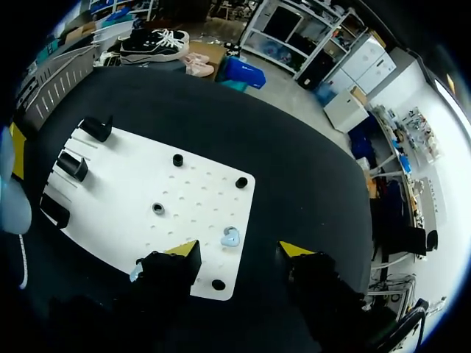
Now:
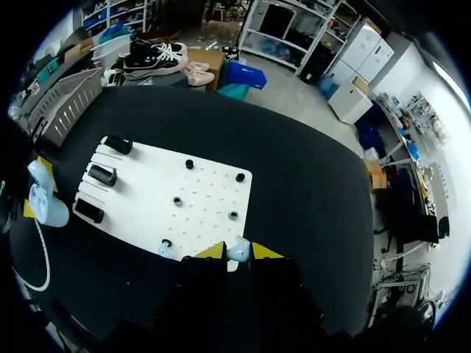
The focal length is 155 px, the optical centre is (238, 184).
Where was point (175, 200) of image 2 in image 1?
[155, 207]
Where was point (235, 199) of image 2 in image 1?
[233, 210]
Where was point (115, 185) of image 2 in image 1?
[84, 180]
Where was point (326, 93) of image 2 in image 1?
[322, 100]
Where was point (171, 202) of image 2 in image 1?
[150, 209]
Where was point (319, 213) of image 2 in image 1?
[324, 228]
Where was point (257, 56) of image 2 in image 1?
[257, 56]
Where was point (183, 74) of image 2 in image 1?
[182, 63]
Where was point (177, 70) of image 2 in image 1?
[176, 58]
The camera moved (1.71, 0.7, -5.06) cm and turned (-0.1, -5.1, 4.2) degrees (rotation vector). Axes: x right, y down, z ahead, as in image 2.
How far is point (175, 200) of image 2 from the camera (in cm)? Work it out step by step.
In image 1: (155, 207)
Lens distortion: too large to triangulate
Estimated depth ~ 20.0 cm
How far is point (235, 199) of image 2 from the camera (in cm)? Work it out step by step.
In image 1: (233, 210)
Lens distortion: small
Without the rotation = (233, 210) rotated by (0.1, 5.1, -4.2) degrees = (249, 210)
Parallax in x = 249 - 235 = 14 px
Pixels from centre = 249 - 238 = 11 px
Depth = (focal length * move right - pixels from centre * move ahead) / parallax = (155 * 1.71 - 11 * (-5.06)) / 14 = (265.05 - (-55.66)) / 14 = 320.71 / 14 = 22.9 cm
